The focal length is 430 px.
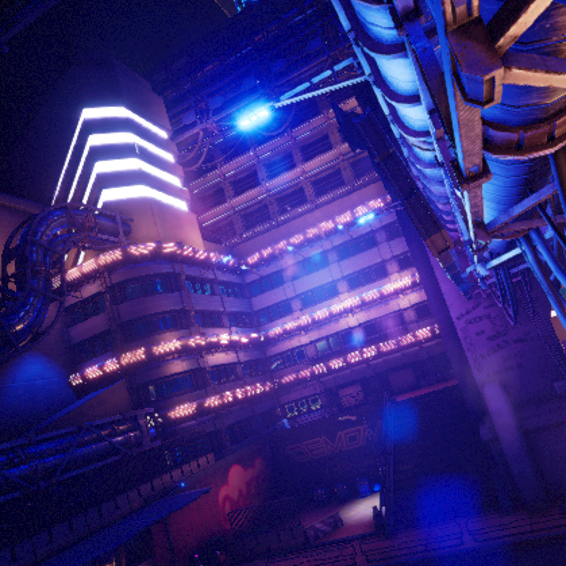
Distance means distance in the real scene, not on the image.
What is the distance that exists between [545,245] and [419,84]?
438 centimetres

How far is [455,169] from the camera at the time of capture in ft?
15.6

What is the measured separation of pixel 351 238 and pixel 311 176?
13693mm

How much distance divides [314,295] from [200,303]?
11.0 m

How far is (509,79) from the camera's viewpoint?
2595 millimetres

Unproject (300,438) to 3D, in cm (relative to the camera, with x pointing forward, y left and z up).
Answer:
(3555, -164, -1289)

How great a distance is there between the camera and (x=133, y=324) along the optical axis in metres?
33.5

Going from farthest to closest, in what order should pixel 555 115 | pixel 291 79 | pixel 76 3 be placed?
1. pixel 76 3
2. pixel 291 79
3. pixel 555 115

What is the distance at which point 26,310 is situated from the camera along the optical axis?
25727mm

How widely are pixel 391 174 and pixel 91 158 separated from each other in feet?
115

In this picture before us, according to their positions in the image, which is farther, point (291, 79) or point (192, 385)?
point (291, 79)

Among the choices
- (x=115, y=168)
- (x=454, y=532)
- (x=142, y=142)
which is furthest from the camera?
(x=142, y=142)

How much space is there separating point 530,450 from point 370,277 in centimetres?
2136

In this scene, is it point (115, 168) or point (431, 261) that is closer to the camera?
point (431, 261)

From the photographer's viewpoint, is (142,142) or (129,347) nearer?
(129,347)

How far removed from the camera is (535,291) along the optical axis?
21406mm

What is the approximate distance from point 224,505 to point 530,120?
102ft

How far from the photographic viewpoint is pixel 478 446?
2472 centimetres

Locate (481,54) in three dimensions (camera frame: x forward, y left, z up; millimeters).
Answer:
(2274, -1093, 1246)

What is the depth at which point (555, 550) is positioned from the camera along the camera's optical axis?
1588 cm

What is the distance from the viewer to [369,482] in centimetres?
3161

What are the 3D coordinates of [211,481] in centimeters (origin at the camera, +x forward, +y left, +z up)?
(2938, 459, -1331)

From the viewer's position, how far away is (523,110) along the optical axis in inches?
154
